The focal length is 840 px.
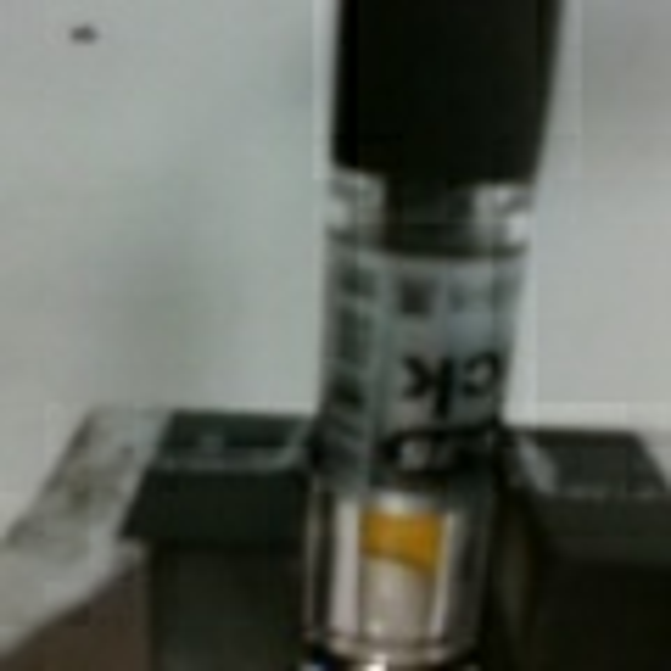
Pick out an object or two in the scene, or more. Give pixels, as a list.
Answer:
- pen (422,349)

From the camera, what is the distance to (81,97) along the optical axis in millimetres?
126

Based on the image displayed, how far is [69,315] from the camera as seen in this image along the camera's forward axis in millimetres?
141

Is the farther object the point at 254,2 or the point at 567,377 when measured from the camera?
the point at 567,377

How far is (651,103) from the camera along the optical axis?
12.6cm

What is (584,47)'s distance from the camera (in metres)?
0.122

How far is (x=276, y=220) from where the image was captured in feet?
0.439

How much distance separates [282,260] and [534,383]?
4.8 cm

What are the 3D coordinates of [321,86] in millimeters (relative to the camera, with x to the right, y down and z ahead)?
(-7, -41, 126)

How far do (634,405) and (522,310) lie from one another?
0.089ft

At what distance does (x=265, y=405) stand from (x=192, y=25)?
2.42 inches

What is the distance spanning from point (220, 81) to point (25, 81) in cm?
2.8

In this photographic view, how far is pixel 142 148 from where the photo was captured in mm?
130

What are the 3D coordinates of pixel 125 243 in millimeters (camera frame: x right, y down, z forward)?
(-38, -19, 136)

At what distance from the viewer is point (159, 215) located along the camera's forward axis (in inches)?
5.26

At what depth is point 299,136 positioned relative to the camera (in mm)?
129
